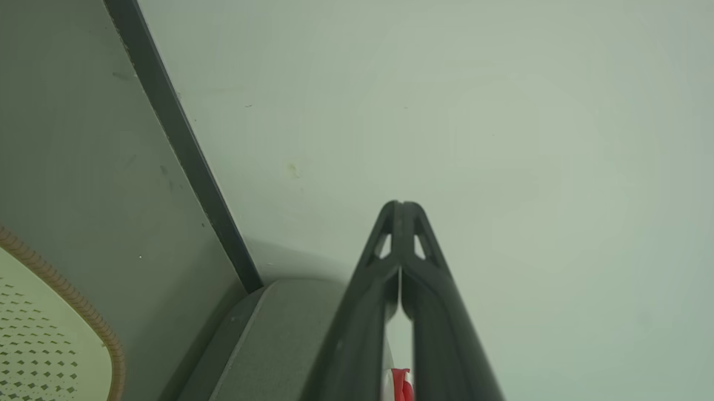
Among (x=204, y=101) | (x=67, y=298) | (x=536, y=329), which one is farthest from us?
(x=536, y=329)

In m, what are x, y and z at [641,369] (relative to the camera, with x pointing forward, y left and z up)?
(0.775, -0.705, -0.423)

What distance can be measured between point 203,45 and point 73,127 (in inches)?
8.23

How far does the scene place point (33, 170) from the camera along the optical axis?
18.10 inches

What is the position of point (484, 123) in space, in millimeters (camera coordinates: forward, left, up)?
(538, -203, 122)

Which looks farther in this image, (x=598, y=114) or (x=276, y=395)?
(x=276, y=395)

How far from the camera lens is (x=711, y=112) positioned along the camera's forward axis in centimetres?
44.5

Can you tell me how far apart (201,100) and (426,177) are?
1.308ft

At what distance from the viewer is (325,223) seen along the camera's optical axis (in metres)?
0.709

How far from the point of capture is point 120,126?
1.881 feet

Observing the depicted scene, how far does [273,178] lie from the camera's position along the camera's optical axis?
26.49 inches

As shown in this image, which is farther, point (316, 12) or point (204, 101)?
point (204, 101)

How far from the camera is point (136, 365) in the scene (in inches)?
23.35

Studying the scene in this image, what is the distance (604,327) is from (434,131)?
609 mm

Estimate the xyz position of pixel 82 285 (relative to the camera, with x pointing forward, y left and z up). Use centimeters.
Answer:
(51.6, 37.6, -11.7)

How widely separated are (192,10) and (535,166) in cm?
57.7

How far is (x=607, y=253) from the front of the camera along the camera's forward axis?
61.6cm

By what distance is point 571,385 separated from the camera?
33.98 inches

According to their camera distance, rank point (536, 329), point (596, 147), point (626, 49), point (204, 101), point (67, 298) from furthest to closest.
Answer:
point (536, 329) > point (204, 101) > point (596, 147) > point (626, 49) > point (67, 298)

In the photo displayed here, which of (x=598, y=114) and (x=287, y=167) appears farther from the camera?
(x=287, y=167)

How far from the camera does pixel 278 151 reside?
0.637 metres

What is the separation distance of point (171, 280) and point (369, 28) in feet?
1.800

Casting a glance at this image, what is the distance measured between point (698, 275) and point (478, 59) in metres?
0.608
